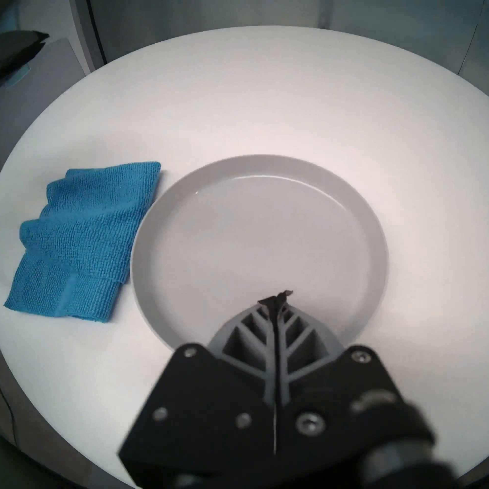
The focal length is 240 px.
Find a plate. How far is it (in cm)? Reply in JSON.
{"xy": [259, 238], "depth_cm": 19.8}
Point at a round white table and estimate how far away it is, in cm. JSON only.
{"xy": [268, 102], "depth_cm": 32.0}
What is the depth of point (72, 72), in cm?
67.5
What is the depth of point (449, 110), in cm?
34.4
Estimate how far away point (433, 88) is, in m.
0.392
